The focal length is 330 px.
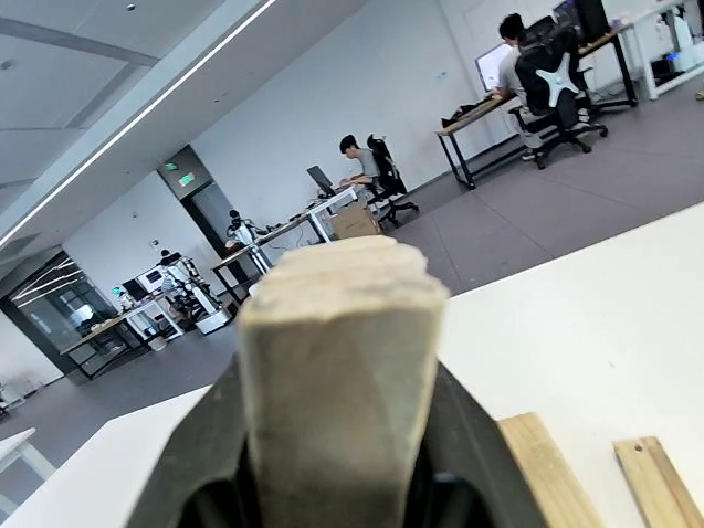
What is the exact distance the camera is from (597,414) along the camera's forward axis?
0.764ft

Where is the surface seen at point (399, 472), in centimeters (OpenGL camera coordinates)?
(0.8, -3.6, -5.6)

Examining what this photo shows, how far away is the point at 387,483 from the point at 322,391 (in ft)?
0.07

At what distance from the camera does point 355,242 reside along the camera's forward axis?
83 mm

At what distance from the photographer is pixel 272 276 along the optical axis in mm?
66

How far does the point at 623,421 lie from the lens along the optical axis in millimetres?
220

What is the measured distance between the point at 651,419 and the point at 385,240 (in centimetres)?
25.1

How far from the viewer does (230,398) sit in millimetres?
65

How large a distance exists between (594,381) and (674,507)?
0.344 ft

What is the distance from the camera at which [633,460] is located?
0.19 metres

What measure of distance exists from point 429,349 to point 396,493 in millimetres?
28

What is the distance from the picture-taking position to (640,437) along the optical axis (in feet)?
0.66

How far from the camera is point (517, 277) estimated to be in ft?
1.39

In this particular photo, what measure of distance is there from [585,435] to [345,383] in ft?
0.84

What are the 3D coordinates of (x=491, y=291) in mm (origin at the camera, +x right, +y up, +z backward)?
(177, -35, -428)

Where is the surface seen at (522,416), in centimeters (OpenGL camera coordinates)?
(12.8, -11.5, -24.7)

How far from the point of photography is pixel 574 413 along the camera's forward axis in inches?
9.54
